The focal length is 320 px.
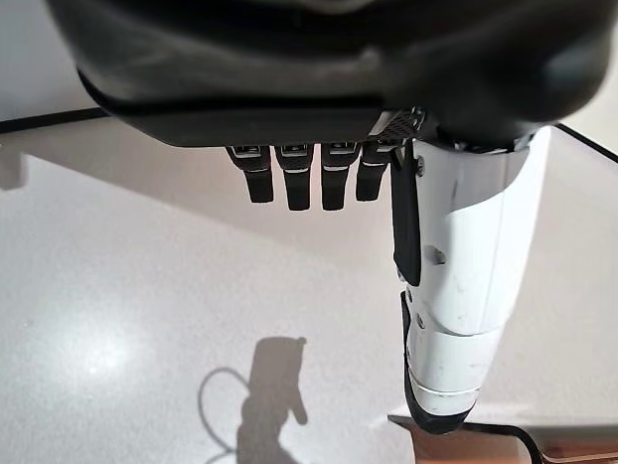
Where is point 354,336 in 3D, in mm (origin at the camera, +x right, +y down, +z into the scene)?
(101, 232, 718)

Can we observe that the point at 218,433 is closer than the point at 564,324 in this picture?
Yes

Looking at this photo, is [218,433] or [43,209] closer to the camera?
[218,433]

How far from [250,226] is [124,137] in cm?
50.5

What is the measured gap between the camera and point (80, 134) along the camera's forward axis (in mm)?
966

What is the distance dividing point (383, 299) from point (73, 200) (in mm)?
816

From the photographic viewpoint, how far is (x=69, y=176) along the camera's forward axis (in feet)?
2.85

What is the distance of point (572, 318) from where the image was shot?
0.83 metres

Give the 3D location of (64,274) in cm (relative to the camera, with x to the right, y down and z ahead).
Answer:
(-52.9, 9.2, 70.9)

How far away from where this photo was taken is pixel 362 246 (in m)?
0.87

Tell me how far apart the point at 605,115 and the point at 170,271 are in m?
1.58

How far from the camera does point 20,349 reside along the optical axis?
61.4 centimetres

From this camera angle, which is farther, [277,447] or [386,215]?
[386,215]

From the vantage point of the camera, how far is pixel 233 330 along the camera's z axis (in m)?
0.69

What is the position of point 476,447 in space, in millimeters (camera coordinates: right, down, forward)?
(316, 406, 604)

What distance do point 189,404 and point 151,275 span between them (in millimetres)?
292

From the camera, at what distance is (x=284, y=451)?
57.3 centimetres

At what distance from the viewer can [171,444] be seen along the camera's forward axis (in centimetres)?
55.8

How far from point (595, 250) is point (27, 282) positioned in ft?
4.97

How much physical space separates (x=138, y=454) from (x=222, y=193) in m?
0.60

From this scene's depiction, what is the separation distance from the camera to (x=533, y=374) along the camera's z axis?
0.73 metres
